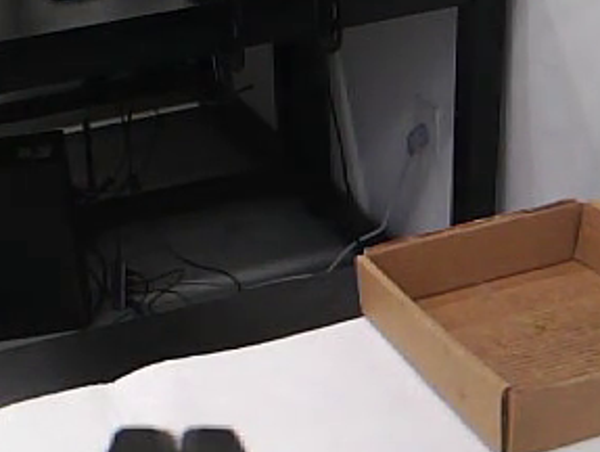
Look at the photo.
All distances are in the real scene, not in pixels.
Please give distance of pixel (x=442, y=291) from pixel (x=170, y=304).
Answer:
1.47 m.
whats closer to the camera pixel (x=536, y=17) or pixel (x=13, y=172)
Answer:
Pixel (x=536, y=17).
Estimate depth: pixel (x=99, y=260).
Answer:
2.21 m.
